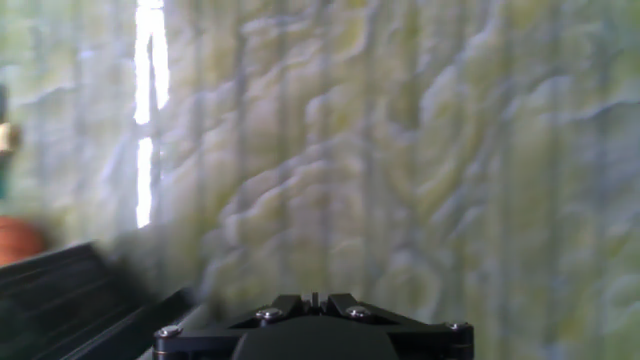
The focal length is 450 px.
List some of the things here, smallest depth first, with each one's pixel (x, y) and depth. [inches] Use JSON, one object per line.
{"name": "orange round object", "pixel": [19, 240], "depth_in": 16.1}
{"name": "teal object", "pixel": [4, 159], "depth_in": 17.6}

